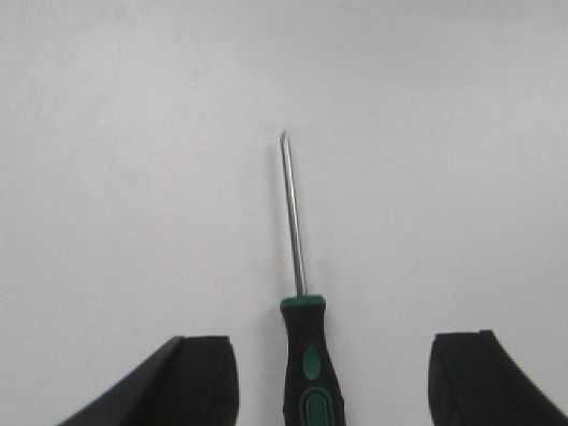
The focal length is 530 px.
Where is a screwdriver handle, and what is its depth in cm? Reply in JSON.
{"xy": [314, 403], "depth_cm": 27.5}
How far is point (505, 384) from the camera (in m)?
0.090
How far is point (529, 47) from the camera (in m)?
0.386
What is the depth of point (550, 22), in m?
0.394
